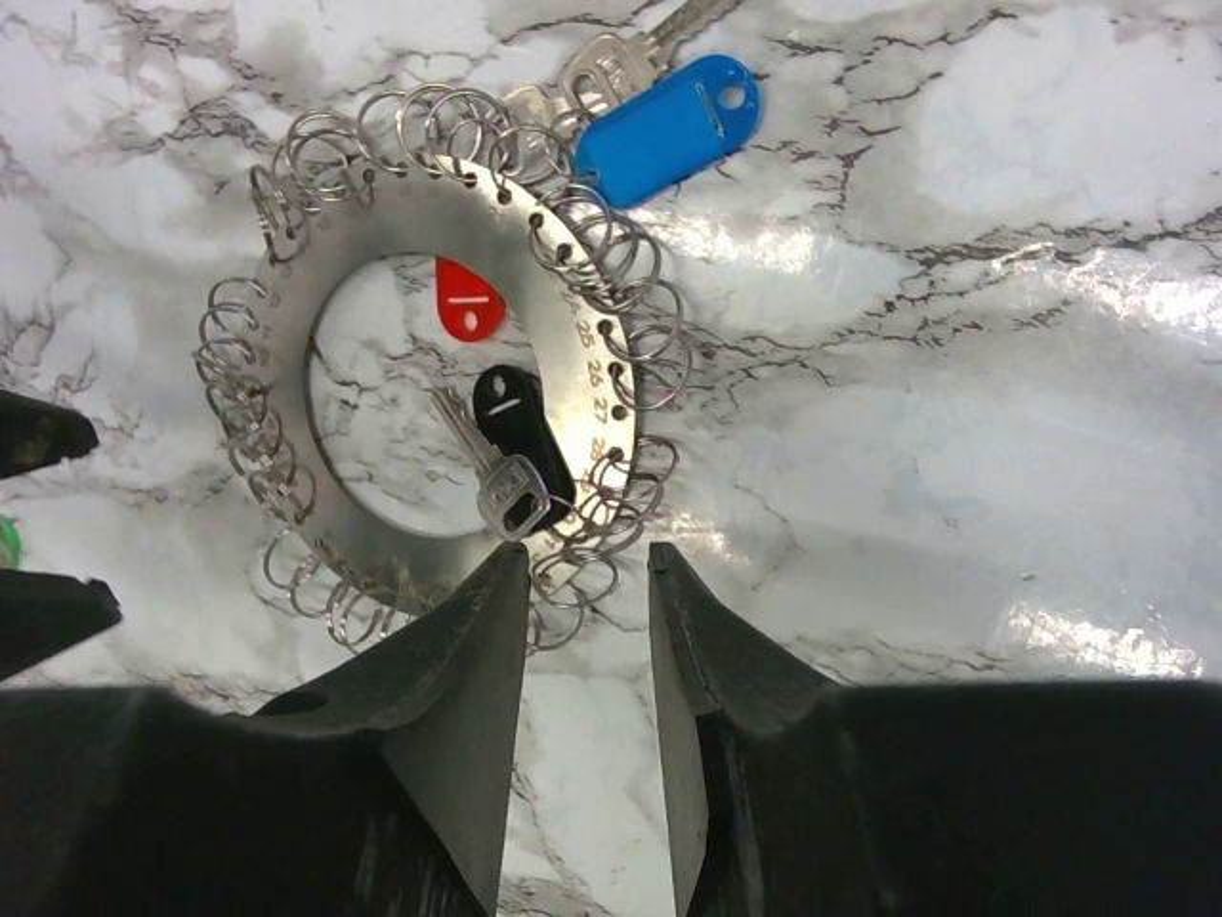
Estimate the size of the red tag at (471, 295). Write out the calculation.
Real size ~ 2.0 cm
Edge pixels: (471, 270), (471, 342)
Apparent size = 342 - 270 = 72 px
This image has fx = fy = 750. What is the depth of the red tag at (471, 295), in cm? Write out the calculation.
Distance = focal length * real size / apparent size = 750 * 2.0 / 72 = 20.8 cm
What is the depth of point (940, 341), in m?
0.172
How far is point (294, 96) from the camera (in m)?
0.228
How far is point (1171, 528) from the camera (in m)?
0.161
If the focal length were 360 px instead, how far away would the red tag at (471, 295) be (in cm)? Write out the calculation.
Distance = focal length * real size / apparent size = 360 * 2.0 / 72 = 10.0 cm
